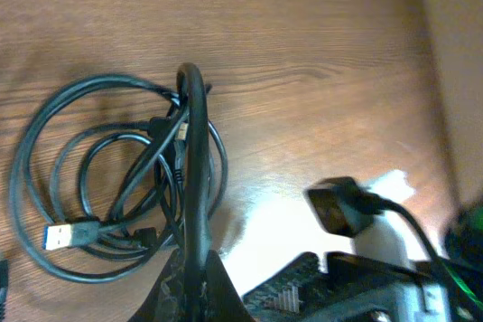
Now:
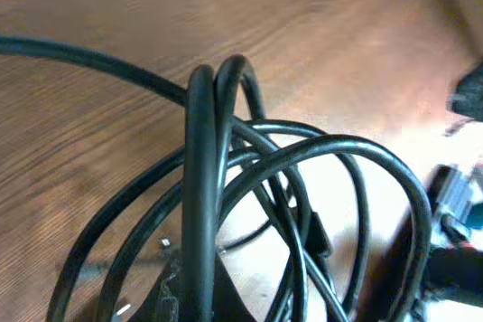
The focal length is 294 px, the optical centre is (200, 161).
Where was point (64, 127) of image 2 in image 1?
[28, 86]
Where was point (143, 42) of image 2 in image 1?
[142, 39]
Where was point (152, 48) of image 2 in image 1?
[147, 47]
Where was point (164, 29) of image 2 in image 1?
[167, 35]
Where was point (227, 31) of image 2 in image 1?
[226, 60]
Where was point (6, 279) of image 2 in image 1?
out of view
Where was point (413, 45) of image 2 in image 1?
[396, 141]
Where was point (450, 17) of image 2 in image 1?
[435, 130]
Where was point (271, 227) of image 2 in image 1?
hidden
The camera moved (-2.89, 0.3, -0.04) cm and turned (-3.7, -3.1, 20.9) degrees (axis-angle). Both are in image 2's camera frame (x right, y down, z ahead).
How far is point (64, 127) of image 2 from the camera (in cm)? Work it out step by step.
Match in image 1: (28, 86)
Lens distortion: small
Without the rotation = (28, 86) rotated by (3.7, 3.1, -20.9) degrees = (28, 131)
Shift in x = 28 - 64 = -36 px
Pixels from centre = 28 - 200 = -172 px
Depth = (focal length · move right - pixels from centre · move ahead) / shift = (294 · (-2.89) - (-172) · (-0.04)) / (-36) = (-849.66 - 6.88) / (-36) = -856.54 / (-36) = 23.8 cm
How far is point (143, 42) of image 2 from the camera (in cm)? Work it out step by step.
Match in image 1: (142, 39)
Lens distortion: small
Without the rotation = (142, 39) rotated by (3.7, 3.1, -20.9) degrees = (113, 45)
Shift in x = 113 - 143 = -30 px
Pixels from centre = 113 - 200 = -87 px
Depth = (focal length · move right - pixels from centre · move ahead) / shift = (294 · (-2.89) - (-87) · (-0.04)) / (-30) = (-849.66 - 3.48) / (-30) = -853.14 / (-30) = 28.4 cm
